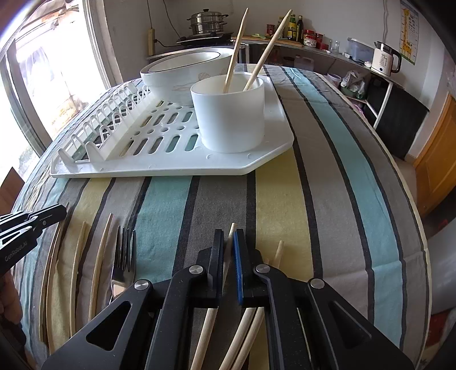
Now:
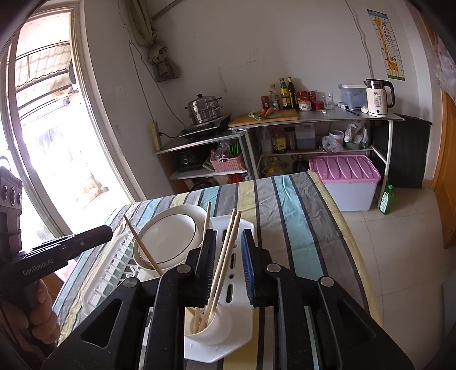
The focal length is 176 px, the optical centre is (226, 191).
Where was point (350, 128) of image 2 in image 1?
[350, 76]
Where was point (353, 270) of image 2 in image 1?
[368, 130]
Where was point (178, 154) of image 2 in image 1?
hidden
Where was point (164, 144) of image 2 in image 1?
[157, 51]
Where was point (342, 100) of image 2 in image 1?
[347, 52]
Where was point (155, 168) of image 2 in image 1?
hidden
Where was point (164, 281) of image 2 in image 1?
on the gripper
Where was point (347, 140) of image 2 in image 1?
[343, 85]
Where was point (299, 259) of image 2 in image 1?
[317, 107]
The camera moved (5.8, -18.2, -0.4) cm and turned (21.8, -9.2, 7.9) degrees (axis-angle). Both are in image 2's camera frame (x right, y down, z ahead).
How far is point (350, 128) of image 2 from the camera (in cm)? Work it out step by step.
Match in image 1: (350, 76)
Lens distortion: too large to triangulate
Estimated depth ≈ 99.3 cm
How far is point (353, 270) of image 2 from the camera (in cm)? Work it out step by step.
Match in image 1: (368, 130)
Lens distortion: too large to triangulate
Estimated depth ≈ 20.2 cm
